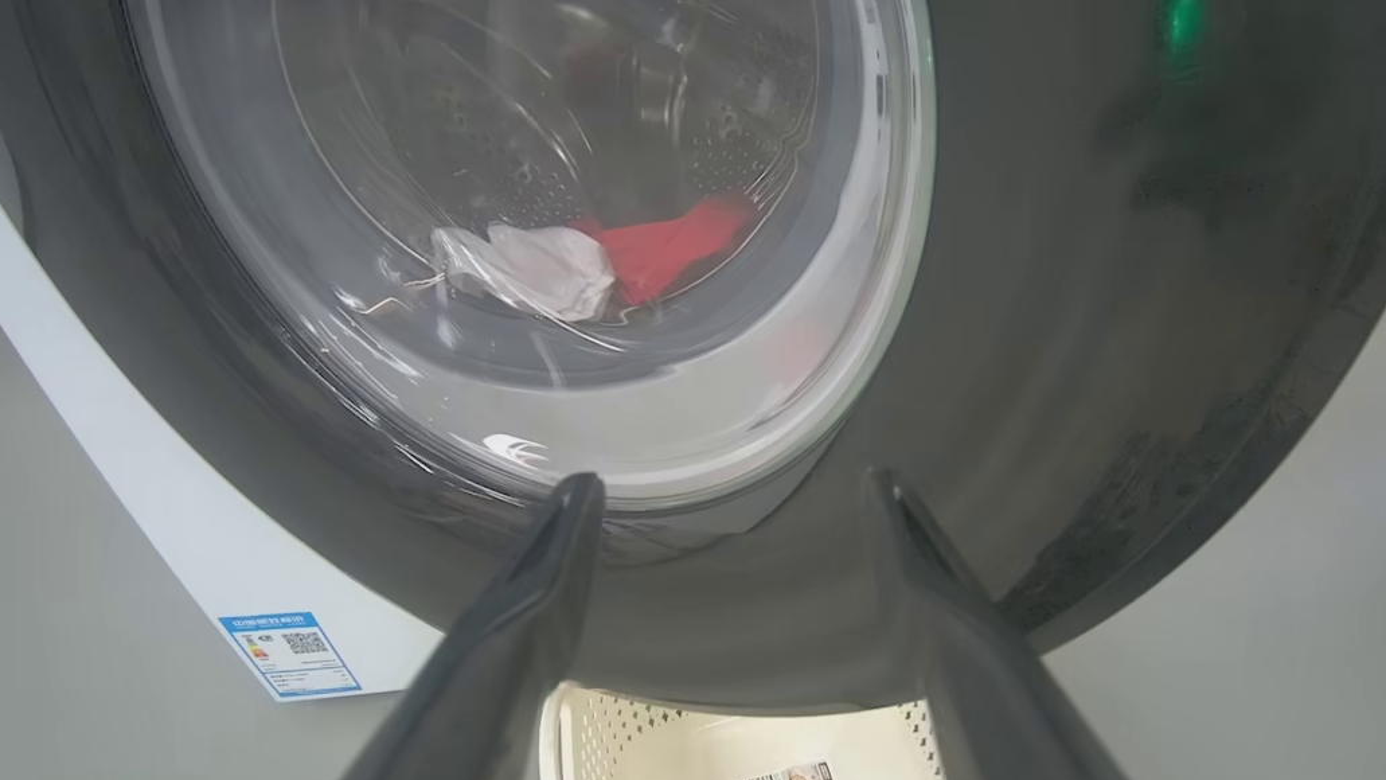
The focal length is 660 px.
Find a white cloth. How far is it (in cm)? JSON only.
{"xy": [543, 268], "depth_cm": 44.0}
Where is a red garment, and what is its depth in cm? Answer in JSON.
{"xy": [651, 248], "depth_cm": 44.2}
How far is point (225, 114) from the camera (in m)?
0.309
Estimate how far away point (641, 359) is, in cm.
42.0
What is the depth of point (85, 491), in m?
0.780
